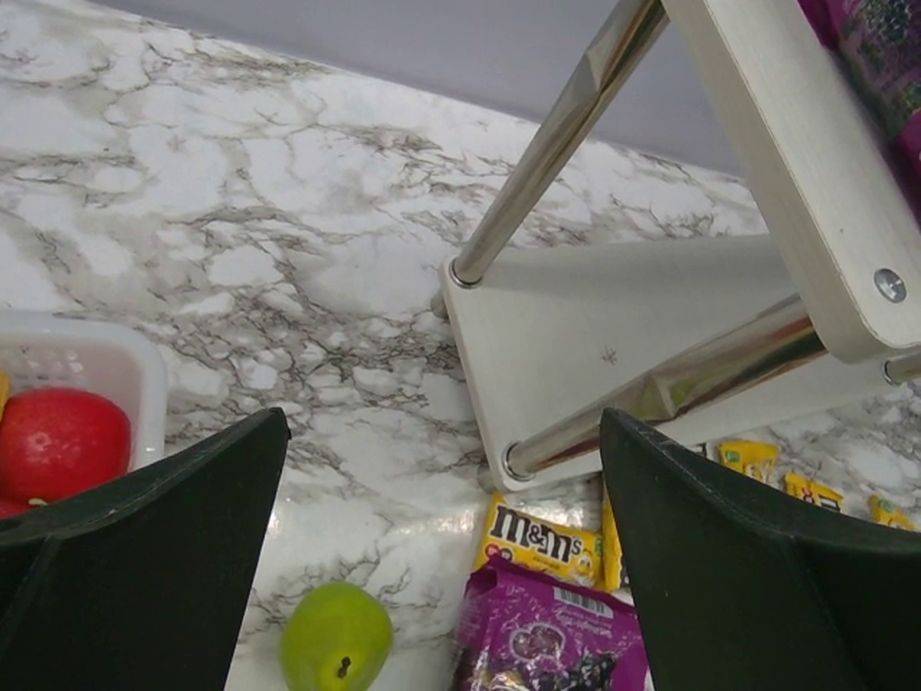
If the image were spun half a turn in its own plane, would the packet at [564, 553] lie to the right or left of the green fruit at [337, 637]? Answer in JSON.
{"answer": "left"}
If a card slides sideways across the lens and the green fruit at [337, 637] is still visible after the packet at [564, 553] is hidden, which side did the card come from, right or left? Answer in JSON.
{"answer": "right"}
